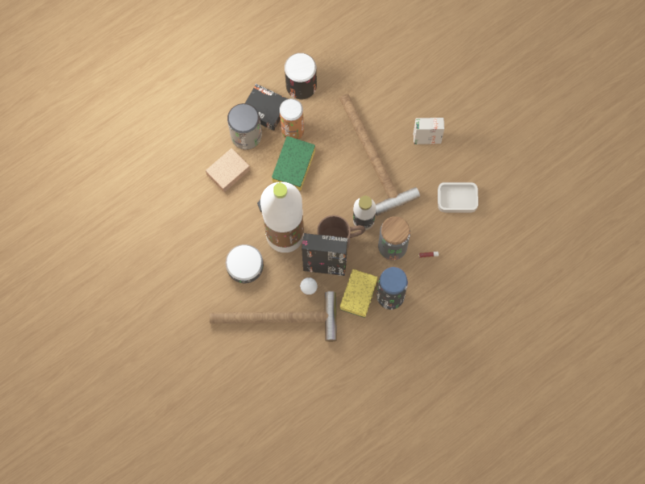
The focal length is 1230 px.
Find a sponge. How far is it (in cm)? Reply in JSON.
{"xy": [293, 162], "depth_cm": 286.5}
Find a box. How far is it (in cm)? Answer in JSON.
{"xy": [428, 131], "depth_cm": 283.5}
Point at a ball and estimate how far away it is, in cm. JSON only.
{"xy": [309, 285], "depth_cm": 277.3}
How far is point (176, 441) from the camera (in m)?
2.71
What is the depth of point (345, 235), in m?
2.84
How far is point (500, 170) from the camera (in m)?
2.89
